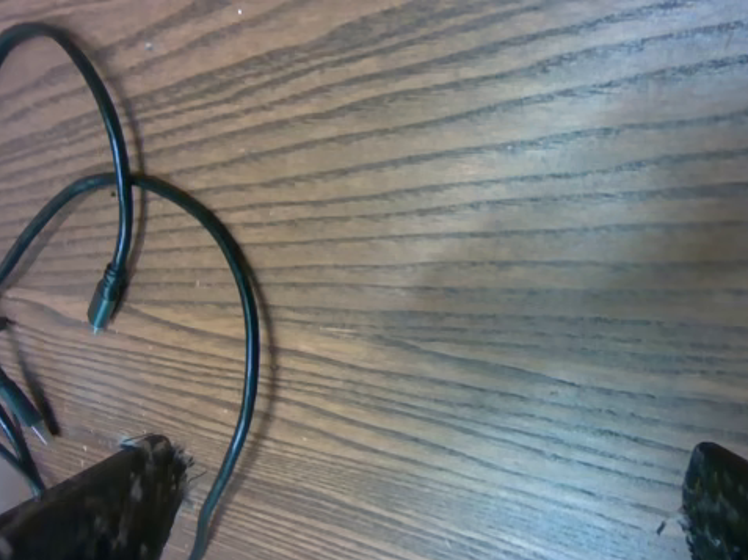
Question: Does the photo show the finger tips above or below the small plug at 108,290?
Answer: Below.

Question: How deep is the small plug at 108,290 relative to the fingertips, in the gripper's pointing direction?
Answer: 125mm.

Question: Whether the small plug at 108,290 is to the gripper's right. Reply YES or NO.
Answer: NO.

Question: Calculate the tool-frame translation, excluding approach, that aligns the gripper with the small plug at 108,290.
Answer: Left 145mm; down 24mm.

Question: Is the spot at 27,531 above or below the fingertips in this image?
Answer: Below.

